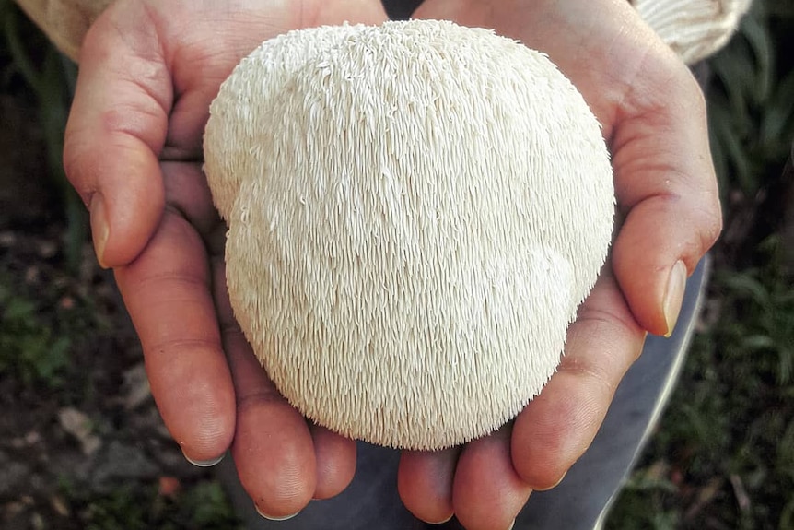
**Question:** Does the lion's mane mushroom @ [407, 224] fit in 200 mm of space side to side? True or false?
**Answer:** true

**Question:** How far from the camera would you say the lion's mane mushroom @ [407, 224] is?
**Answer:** approximately 268 mm

